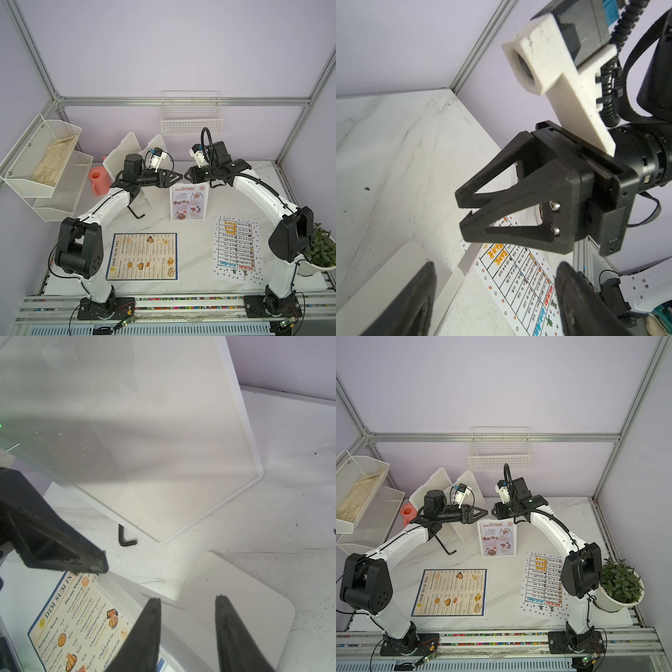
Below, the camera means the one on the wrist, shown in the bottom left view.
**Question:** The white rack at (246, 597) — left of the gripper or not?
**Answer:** Nope

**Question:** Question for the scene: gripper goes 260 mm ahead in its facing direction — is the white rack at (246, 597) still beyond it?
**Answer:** Nope

